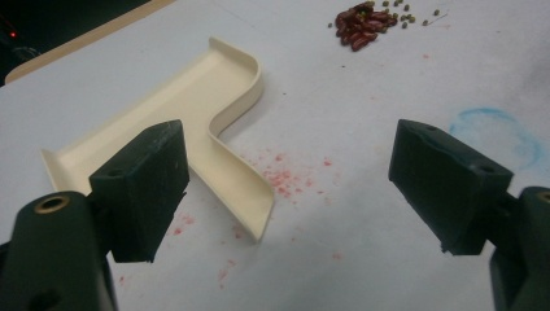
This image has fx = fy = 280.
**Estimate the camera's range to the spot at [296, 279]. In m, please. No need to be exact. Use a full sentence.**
The distance between the lens and the spot at [296, 279] is 0.14 meters.

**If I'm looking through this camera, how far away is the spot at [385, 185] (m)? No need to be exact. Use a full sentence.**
Along the camera's viewing axis, the spot at [385, 185] is 0.16 meters out.

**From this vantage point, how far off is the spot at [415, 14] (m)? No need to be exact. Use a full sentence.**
The camera sees the spot at [415, 14] at a depth of 0.26 meters.

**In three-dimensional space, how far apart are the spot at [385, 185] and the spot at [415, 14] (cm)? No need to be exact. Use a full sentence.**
The spot at [385, 185] and the spot at [415, 14] are 18 centimeters apart.

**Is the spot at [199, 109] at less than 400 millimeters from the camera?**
Yes

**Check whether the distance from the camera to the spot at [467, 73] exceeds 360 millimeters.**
No

